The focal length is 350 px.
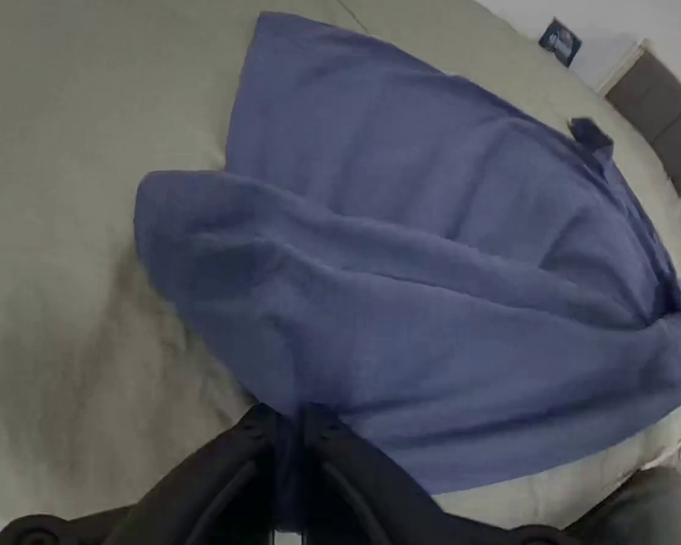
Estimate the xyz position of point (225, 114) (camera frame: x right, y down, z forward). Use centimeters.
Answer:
(-6.3, -8.9, 17.4)

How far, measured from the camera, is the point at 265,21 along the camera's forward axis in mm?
228

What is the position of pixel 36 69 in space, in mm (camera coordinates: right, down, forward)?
(-184, -128, 132)

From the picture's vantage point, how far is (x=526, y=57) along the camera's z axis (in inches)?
23.32

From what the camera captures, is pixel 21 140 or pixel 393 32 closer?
pixel 21 140

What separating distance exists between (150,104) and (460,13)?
67.4 centimetres

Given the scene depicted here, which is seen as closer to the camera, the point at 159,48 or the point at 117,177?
the point at 117,177

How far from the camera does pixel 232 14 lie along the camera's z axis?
0.723ft

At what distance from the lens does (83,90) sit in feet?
0.460

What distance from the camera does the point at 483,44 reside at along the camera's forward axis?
46.3 centimetres

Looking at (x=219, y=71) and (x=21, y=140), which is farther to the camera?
(x=219, y=71)

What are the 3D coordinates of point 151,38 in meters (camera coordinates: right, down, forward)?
(-0.124, -0.161, 0.176)

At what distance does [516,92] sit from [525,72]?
0.553ft

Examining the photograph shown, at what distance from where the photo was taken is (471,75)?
342 mm

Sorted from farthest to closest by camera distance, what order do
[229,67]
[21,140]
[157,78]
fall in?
[229,67] > [157,78] > [21,140]

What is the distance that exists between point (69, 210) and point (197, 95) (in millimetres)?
98

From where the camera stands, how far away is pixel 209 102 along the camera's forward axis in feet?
0.561

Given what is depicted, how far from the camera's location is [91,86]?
143 millimetres

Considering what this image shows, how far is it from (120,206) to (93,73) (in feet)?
0.343

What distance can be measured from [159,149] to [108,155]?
26mm

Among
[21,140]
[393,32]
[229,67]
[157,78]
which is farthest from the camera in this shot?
[393,32]

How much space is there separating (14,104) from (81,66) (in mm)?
49

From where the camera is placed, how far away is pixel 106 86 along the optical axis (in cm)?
14.7
